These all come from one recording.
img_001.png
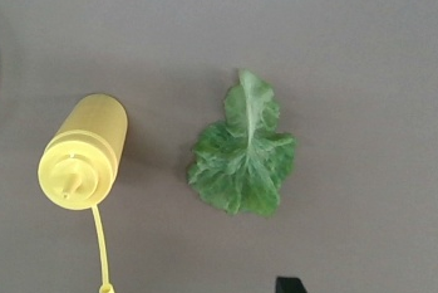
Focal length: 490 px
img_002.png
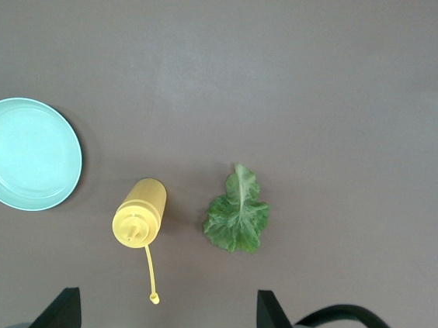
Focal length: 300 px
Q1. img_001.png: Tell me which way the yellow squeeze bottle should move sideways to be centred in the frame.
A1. right

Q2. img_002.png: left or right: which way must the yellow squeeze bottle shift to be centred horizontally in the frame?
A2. right

